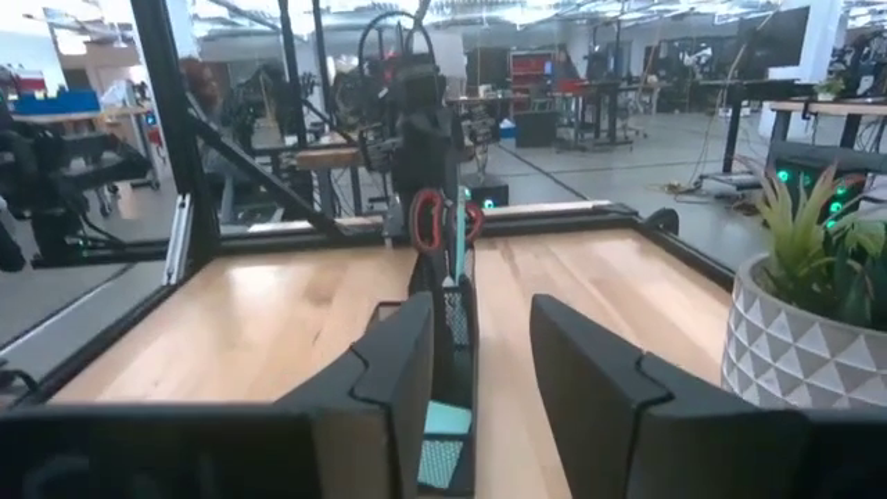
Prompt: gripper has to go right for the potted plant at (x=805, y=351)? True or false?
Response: True.

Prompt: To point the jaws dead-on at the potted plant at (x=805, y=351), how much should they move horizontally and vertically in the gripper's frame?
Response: Right: 18.3cm, down: 7.8cm.

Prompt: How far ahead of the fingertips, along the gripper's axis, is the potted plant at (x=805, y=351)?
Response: 10.6cm.

